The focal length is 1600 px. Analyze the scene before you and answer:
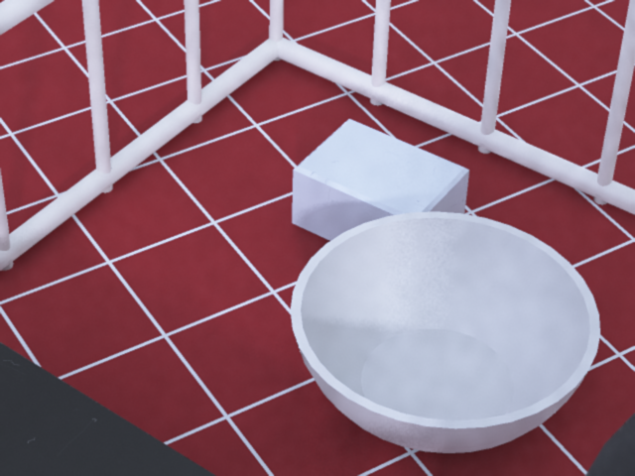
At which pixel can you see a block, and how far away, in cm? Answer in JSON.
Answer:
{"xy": [371, 181], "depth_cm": 53.3}

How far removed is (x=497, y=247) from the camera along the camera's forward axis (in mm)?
508

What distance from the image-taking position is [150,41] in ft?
2.09

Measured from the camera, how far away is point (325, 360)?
1.596ft

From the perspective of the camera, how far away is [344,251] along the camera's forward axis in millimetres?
500

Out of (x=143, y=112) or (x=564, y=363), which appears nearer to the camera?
(x=564, y=363)

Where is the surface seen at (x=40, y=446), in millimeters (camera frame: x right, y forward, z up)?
(-72, 419, -55)

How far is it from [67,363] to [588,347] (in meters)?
0.16

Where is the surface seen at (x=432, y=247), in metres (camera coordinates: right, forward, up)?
(0.037, 0.512, -0.003)

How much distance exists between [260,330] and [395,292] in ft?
0.15

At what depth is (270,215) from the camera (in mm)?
559

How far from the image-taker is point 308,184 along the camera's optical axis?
0.54m

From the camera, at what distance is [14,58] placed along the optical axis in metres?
0.62

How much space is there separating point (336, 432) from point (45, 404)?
0.318 feet

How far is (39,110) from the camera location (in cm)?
60.1

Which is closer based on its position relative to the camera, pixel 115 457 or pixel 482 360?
pixel 115 457

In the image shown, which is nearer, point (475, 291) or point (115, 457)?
point (115, 457)

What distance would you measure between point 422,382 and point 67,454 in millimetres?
125
